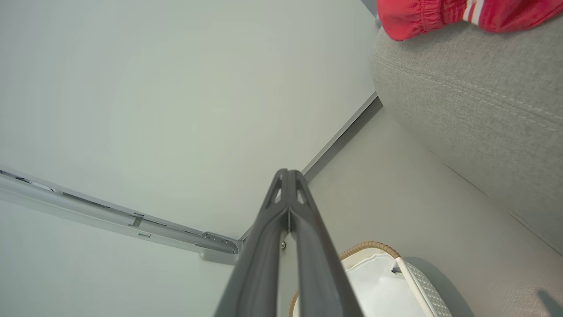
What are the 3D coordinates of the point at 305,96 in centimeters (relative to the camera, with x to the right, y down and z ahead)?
(7.3, -18.6, 65.5)

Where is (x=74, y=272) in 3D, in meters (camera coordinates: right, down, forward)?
(-0.534, 0.295, 0.532)

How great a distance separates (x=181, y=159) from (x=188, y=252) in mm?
339

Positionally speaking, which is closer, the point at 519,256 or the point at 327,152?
the point at 519,256

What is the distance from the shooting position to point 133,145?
25.66 inches

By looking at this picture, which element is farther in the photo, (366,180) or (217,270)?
(217,270)

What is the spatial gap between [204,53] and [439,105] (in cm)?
53.2

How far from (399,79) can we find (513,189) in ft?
0.575

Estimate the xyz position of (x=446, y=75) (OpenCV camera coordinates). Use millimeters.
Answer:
(169, -84, 215)

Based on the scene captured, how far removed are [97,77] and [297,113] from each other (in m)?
0.538

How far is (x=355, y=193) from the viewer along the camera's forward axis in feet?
2.184

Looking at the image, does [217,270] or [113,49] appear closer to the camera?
[113,49]

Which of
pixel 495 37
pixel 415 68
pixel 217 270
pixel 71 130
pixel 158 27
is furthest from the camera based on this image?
pixel 217 270

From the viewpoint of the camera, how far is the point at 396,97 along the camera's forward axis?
0.314m

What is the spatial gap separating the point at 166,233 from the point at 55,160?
0.412 meters

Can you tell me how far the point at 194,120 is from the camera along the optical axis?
2.114 feet

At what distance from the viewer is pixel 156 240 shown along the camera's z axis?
2.394 feet

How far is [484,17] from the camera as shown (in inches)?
6.64

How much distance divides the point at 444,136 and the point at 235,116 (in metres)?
0.535

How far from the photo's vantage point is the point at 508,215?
36.3cm

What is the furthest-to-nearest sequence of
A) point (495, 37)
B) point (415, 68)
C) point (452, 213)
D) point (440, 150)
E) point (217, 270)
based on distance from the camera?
point (217, 270)
point (452, 213)
point (440, 150)
point (415, 68)
point (495, 37)

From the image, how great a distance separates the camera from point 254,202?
86.9 cm

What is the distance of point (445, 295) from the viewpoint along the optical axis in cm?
38.5
